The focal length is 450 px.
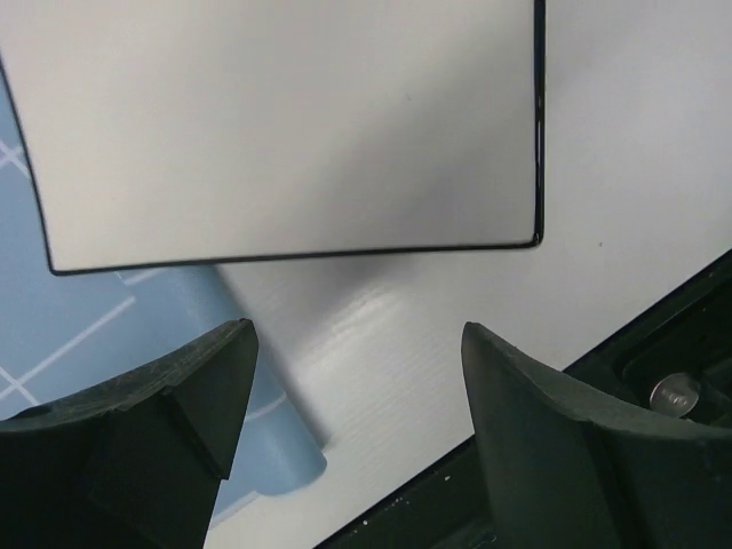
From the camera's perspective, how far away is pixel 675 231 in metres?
0.233

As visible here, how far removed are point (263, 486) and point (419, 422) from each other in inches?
3.79

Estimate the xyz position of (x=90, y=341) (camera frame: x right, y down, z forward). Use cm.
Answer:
(-14.3, 3.2, 22.6)

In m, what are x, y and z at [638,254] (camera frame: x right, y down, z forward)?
(0.142, -0.013, 0.234)

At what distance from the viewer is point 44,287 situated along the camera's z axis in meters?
0.216

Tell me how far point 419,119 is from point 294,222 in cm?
7.6

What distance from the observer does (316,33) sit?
19.3cm

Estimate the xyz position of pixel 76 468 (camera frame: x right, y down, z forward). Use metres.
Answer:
(-0.040, 0.026, 0.060)

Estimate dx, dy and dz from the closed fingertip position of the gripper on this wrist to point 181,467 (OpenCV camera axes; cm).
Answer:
(-3.5, 2.3, -5.7)

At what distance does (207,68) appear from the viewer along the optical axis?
0.636 feet

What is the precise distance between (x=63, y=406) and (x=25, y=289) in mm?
183

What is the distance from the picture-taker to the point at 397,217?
8.61 inches

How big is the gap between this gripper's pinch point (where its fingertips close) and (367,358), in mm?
93

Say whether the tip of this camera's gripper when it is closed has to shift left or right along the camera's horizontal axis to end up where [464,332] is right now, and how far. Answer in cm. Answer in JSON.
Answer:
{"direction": "right", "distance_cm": 3.5}

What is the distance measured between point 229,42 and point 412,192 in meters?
0.104

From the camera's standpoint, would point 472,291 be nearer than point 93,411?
No

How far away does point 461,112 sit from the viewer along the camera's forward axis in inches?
8.14

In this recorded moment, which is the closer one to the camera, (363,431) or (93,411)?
(93,411)

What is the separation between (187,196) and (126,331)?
0.254 feet

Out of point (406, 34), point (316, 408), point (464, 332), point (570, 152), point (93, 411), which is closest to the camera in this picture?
point (93, 411)

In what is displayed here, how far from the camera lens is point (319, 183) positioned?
0.693ft

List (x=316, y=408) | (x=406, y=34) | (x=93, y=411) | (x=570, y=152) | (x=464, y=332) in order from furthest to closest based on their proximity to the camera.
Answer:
(x=316, y=408) → (x=570, y=152) → (x=406, y=34) → (x=464, y=332) → (x=93, y=411)

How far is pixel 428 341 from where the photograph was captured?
23.9 cm

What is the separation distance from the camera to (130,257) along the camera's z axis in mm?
215

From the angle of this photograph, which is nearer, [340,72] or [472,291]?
[340,72]

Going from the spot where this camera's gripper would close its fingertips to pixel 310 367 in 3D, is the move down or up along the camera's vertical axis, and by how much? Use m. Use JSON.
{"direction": "down", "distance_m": 0.031}

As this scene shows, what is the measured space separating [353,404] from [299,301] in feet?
0.218
